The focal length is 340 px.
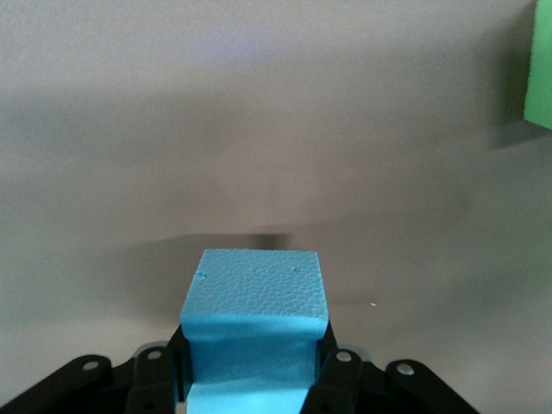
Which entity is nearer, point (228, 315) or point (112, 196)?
point (228, 315)

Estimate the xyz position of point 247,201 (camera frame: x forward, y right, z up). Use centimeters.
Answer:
(19.8, -1.8, 0.6)

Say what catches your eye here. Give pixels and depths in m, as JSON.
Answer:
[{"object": "blue block", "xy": [254, 297], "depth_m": 0.133}]

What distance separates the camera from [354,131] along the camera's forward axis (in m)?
0.18

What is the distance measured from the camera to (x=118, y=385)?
105 mm

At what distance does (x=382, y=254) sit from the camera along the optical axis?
225 mm

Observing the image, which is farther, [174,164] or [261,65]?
[174,164]

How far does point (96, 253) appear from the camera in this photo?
21.1cm

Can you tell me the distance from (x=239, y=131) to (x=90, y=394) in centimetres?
12.9

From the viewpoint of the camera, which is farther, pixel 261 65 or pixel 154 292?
pixel 154 292

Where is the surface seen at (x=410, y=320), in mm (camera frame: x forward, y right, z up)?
(260, 103, -86)

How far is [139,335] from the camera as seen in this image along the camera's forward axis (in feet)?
0.82

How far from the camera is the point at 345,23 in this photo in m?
0.15

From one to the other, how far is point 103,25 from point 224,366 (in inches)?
6.15

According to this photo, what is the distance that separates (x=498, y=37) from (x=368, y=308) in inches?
7.28

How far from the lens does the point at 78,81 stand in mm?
159

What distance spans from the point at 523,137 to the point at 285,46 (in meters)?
0.14

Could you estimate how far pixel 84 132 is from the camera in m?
0.17
